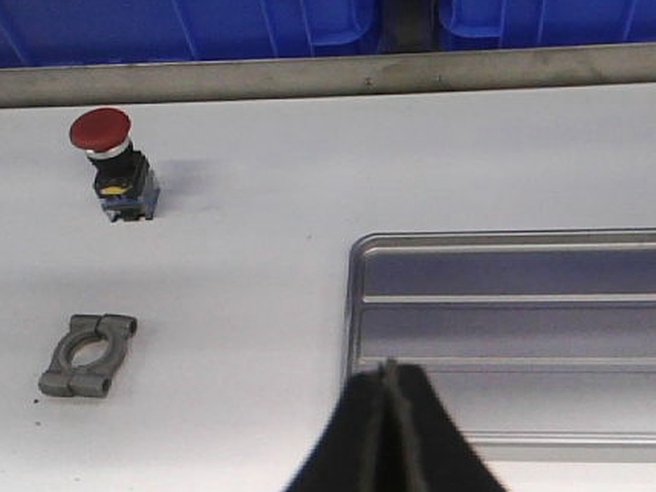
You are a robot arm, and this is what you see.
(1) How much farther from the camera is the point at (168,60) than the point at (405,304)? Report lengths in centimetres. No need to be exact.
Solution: 15 cm
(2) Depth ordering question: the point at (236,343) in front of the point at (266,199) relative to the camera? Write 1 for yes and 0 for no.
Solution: 1
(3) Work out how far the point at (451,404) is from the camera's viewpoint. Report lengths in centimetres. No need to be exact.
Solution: 41 cm
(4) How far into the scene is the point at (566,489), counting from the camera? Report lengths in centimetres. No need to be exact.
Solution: 37 cm
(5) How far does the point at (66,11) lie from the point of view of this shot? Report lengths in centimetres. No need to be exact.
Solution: 57 cm
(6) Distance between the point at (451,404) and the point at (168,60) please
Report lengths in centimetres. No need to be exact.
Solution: 36 cm
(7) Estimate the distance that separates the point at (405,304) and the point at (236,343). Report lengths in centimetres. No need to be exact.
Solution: 10 cm
